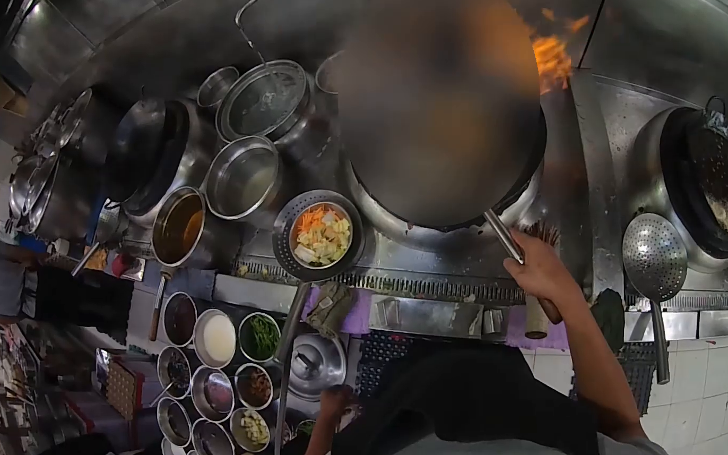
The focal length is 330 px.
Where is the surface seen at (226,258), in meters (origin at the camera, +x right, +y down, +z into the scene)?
(-0.421, 0.089, 0.927)

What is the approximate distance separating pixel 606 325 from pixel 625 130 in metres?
0.62

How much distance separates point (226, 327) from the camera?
0.73 metres

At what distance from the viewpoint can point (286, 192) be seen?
0.83 m

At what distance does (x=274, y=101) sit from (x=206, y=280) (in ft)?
1.81

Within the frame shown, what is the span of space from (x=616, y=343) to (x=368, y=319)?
1.970 ft

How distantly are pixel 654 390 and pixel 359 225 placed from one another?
1.58 m

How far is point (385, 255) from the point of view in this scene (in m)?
0.84

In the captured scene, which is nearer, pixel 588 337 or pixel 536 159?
pixel 588 337

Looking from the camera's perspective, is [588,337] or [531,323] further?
[531,323]

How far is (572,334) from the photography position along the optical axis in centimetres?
37.0

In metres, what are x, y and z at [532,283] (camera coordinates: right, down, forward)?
(0.241, 0.080, 0.419)

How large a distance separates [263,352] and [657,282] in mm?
1059

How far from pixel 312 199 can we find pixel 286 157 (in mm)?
194

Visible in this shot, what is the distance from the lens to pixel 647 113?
0.72 metres

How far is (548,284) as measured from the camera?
40.2 centimetres

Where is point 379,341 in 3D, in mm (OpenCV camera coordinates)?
(66, 536, 1465)

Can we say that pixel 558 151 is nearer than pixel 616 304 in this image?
No

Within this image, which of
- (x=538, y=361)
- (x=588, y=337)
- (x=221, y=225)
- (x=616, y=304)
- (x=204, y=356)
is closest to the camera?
(x=588, y=337)

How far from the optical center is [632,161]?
70.3 cm

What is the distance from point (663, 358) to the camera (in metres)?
0.44

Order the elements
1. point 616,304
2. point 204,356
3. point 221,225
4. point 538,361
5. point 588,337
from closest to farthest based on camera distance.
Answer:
point 588,337
point 616,304
point 204,356
point 221,225
point 538,361

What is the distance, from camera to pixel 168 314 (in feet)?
2.73
